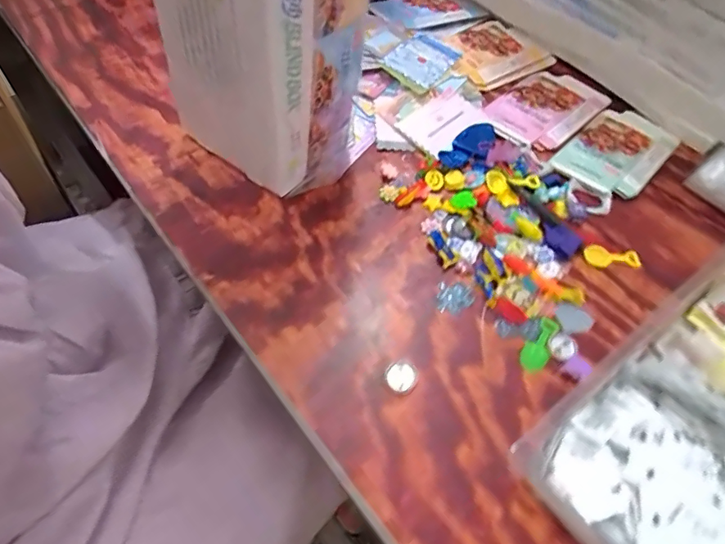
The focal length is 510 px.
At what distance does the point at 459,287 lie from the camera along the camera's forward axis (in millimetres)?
413

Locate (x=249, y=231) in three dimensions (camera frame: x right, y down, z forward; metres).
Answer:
(-0.096, -0.034, 0.434)

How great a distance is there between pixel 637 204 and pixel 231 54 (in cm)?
39.0

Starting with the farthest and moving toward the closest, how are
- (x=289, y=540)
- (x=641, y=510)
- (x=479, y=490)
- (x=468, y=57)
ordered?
(x=468, y=57)
(x=289, y=540)
(x=479, y=490)
(x=641, y=510)

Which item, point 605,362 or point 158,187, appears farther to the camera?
point 158,187

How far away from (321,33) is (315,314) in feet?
0.658

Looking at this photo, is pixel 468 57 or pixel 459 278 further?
pixel 468 57

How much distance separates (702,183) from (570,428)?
0.312 meters

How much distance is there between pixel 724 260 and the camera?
1.396ft

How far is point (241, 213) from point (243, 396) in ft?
0.507

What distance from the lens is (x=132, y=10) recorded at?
0.613m

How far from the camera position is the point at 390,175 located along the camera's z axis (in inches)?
18.79

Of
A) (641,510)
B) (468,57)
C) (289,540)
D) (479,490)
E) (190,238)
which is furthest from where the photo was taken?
(468,57)

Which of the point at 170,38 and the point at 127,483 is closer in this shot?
the point at 127,483

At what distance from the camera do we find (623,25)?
1.779 feet

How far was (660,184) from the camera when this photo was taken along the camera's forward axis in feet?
1.645

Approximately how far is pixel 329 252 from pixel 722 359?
321 mm

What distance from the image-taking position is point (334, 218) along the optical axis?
17.77 inches

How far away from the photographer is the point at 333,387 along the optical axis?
0.358m

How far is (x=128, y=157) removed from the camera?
47.1 centimetres

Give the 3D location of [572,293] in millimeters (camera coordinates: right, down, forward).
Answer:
(172, 17, 412)

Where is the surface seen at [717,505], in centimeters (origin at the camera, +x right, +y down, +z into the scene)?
(20.2, 13.3, 28.4)

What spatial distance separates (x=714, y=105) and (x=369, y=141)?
358 mm
